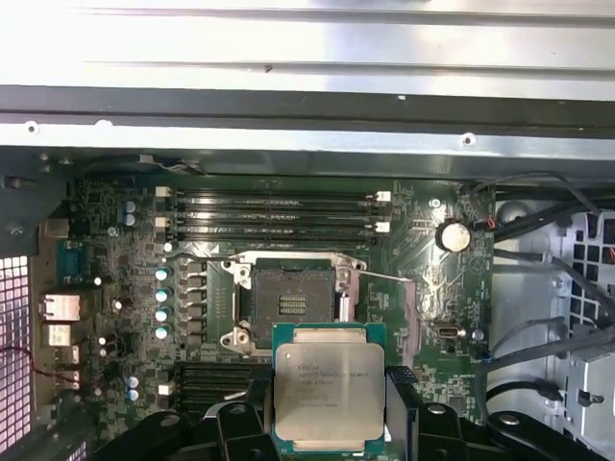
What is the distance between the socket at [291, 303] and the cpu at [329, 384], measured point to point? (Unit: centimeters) 13.0 centimeters.
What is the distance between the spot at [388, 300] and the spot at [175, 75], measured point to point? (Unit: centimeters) 23.6 centimeters.
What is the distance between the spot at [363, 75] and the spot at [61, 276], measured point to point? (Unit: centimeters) 26.6 centimeters.
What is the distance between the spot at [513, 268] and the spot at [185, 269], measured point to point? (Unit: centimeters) 24.6 centimeters.
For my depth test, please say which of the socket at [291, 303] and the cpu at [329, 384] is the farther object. The socket.
